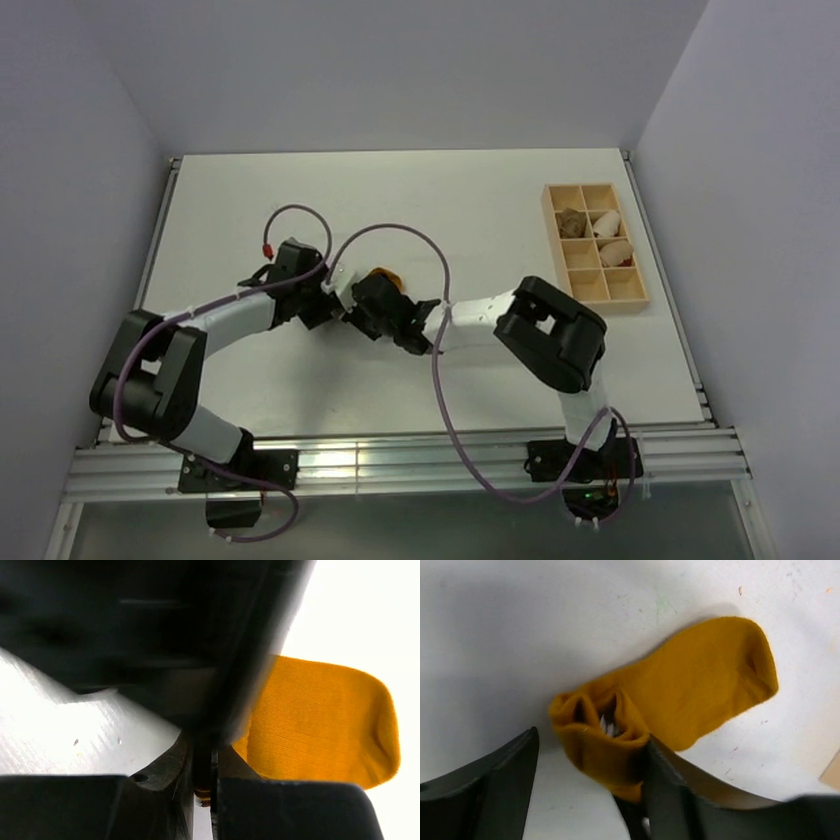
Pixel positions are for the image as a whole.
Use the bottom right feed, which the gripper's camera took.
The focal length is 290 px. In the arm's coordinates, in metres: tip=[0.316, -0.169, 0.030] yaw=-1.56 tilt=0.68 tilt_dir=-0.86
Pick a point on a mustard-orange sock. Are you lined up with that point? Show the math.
Mustard-orange sock: at (691, 682)
Where the gripper would land if it went straight down: (588, 737)
Gap right in the picture ≈ 0.078 m
Gap up in the picture ≈ 0.012 m
Picture right, in the arm's axes = (cos(yaw), sin(yaw)) = (cos(-1.56), sin(-1.56)) = (0.011, -1.000)
Picture up, in the arm's axes = (-sin(yaw), cos(yaw)) = (1.000, 0.011)
Move = gap right · picture right + gap up · picture up = 0.078 · (0.011, -1.000) + 0.012 · (1.000, 0.011) = (0.013, -0.078) m
Target = tip + move = (0.316, -0.169) + (0.013, -0.078) = (0.329, -0.247) m
Distance to move = √(0.013² + (-0.078)²) = 0.079 m
Lined up (within 0.02 m)? 0.079 ≥ 0.02, so no
